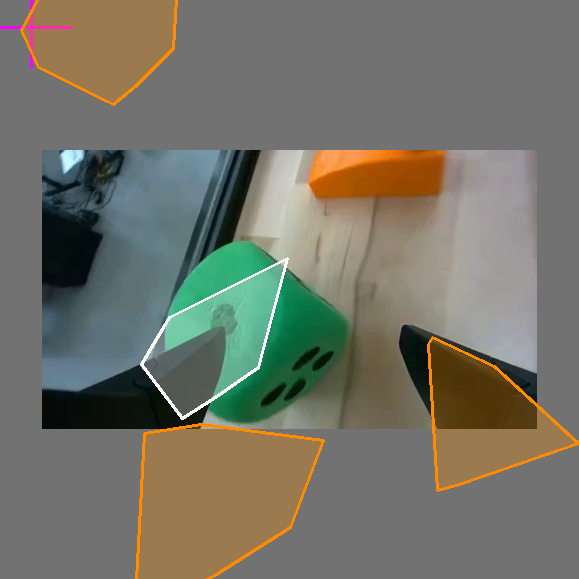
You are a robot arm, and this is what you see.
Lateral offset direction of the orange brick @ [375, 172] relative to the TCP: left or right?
right
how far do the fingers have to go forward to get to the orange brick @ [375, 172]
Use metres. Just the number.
0.082
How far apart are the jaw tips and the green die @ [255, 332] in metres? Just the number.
0.026
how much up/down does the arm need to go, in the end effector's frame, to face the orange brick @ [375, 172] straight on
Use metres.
0.073 up
